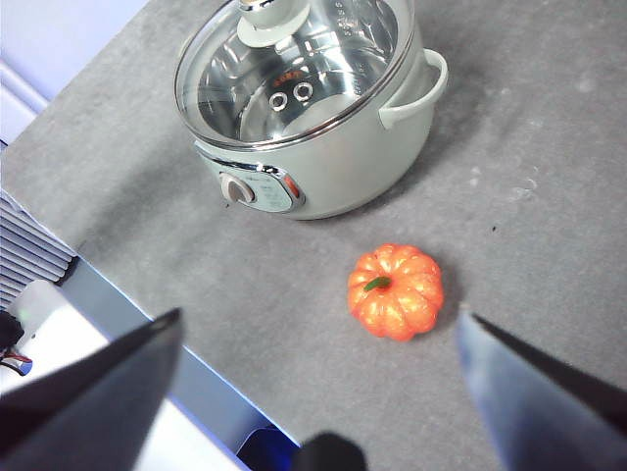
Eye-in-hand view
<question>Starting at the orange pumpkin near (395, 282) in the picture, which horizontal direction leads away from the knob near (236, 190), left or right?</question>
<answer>Right</answer>
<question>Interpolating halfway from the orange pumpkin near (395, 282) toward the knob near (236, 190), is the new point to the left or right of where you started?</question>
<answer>Left</answer>
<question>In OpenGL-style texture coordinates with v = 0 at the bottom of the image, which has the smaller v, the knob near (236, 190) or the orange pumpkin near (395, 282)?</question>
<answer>The orange pumpkin</answer>
